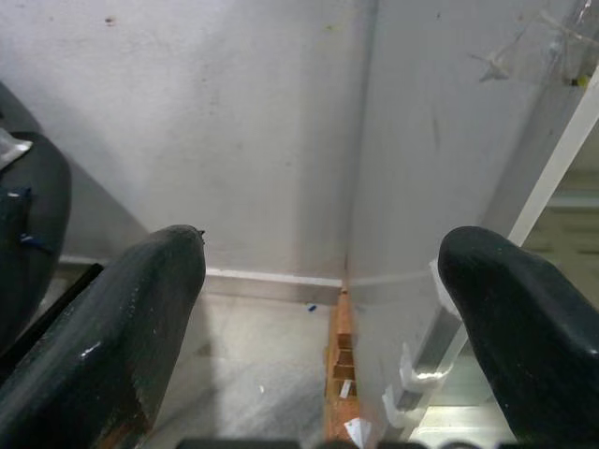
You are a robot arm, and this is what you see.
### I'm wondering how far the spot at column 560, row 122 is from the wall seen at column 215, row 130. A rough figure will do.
61 centimeters

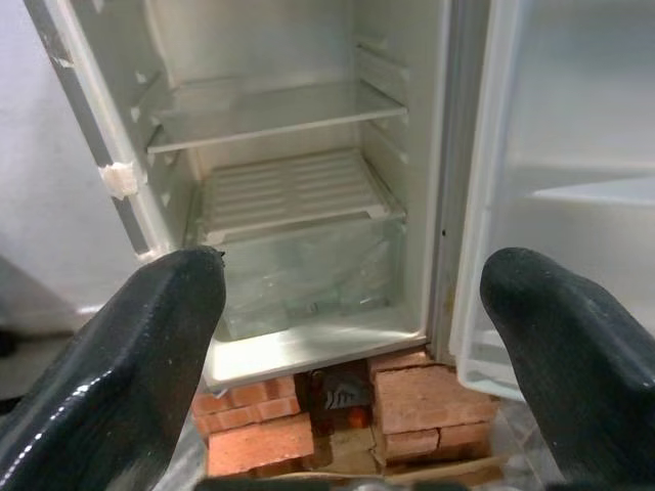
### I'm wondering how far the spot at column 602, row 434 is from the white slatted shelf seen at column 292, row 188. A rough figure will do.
75 centimeters

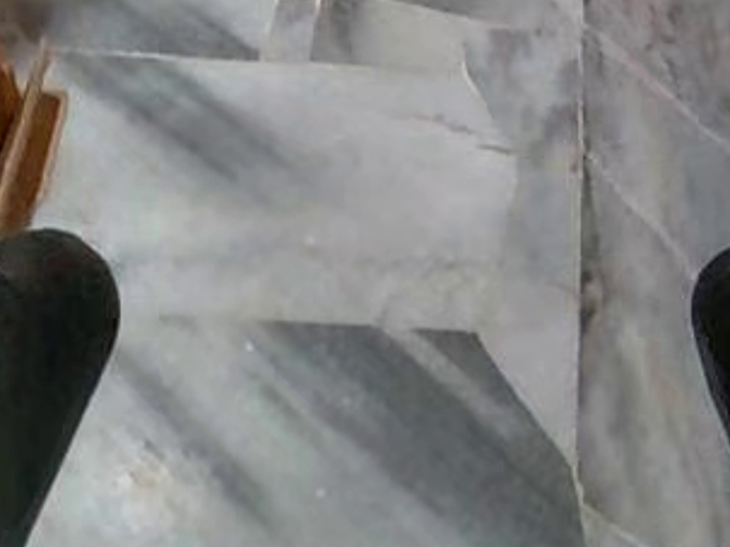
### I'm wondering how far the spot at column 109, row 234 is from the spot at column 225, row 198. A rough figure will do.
12 centimeters

